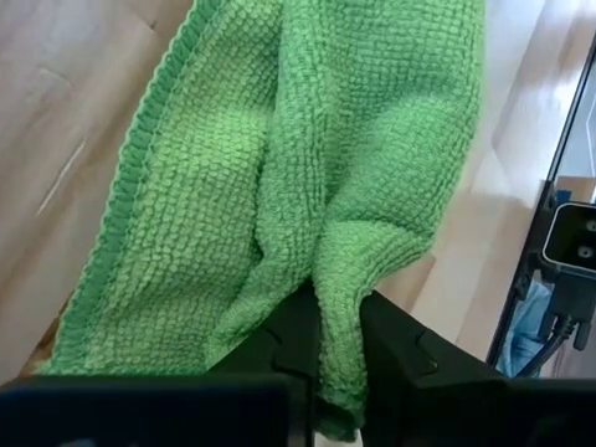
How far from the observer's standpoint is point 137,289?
9.2 centimetres

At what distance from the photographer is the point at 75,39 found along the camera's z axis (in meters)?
0.086

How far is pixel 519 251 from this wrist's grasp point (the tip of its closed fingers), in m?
0.246

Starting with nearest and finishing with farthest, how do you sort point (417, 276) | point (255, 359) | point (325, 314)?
point (255, 359) → point (325, 314) → point (417, 276)

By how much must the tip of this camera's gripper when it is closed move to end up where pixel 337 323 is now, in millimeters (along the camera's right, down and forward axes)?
(-3, 1, -26)

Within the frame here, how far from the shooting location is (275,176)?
101 mm

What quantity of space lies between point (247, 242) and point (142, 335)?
0.111ft

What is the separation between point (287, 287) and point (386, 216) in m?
0.030

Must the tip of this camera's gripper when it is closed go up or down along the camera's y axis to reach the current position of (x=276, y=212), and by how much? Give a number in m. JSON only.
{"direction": "up", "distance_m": 0.023}

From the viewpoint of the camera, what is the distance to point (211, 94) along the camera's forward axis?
9.9cm

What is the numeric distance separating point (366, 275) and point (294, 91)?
4.8 cm

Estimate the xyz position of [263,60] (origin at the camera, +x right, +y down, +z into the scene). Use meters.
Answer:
(-0.009, -0.042, 0.104)

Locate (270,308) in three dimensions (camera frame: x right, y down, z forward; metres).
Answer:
(-0.007, 0.020, 0.096)

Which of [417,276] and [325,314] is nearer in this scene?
[325,314]

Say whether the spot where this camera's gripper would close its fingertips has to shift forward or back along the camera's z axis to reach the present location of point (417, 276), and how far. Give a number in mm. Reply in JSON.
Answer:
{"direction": "forward", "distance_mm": 86}

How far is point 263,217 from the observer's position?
0.102 metres

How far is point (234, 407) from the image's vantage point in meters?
0.035

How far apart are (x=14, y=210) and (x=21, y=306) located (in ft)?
0.069

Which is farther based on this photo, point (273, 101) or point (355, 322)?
point (273, 101)

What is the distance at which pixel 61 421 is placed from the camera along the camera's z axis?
3.5 centimetres

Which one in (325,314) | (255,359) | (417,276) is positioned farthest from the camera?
(417,276)

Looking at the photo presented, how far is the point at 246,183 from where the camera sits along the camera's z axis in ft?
0.335

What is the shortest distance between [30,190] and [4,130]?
13 mm

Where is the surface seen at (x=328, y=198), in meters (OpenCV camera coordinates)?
(0.008, -0.007, 0.107)

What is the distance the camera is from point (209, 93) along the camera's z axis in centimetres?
9.9

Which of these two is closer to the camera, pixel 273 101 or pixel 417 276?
pixel 273 101
